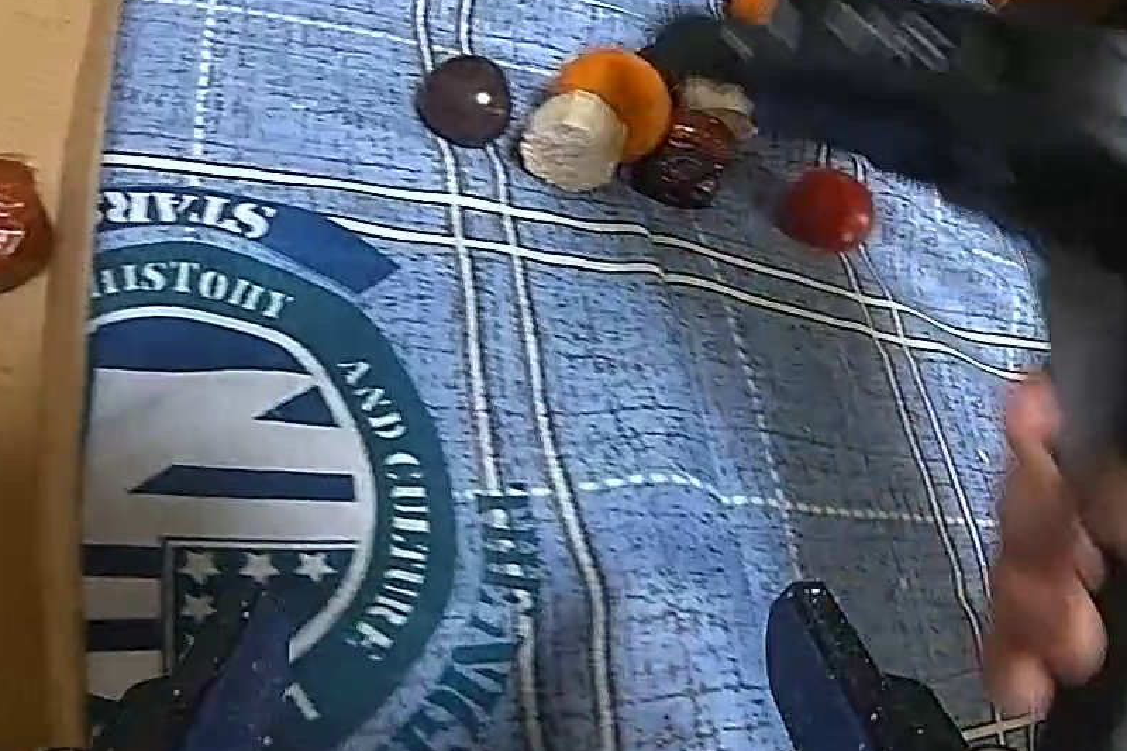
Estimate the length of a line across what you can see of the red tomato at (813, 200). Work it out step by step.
Physical size ≈ 3.5 cm
Endpoints: (784, 181), (868, 237)
Size in the image = √((868 − 784)² + (237 − 181)²) = 101 px
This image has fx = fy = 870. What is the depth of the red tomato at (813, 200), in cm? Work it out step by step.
Distance = focal length × physical size / size in the image = 870 × 3.5 / 101 = 30.1 cm
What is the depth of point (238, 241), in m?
0.19
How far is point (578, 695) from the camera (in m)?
0.16
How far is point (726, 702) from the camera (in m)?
0.18
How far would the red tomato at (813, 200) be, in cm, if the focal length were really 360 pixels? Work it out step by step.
Distance = focal length × physical size / size in the image = 360 × 3.5 / 101 = 12.5 cm
